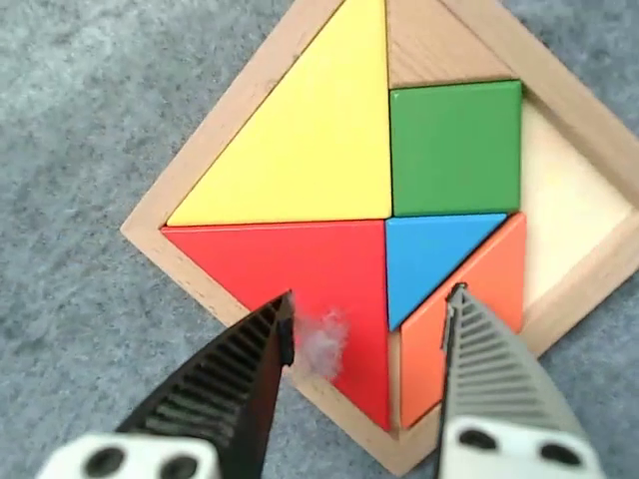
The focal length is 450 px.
Looking at the spot at pixel 482,251 and the spot at pixel 305,419, the camera sits closer to the spot at pixel 482,251.
The depth gap between the spot at pixel 466,239 and the farther spot at pixel 89,257 is 21 mm.
The spot at pixel 491,221 is at a depth of 128 mm.
The spot at pixel 386,145 appears at a camera distance of 127 mm.
